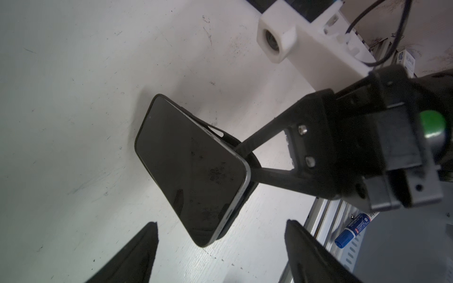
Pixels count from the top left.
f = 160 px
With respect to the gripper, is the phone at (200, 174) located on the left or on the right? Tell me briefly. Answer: To center on the phone at (200, 174), the arm must translate left.
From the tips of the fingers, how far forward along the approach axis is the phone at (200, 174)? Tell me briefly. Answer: Looking down the gripper's axis, the fingertips are behind the phone at (200, 174) by 0.041 meters.
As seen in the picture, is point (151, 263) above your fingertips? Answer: No.
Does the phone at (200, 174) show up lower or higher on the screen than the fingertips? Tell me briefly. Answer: The phone at (200, 174) is higher in the photo.
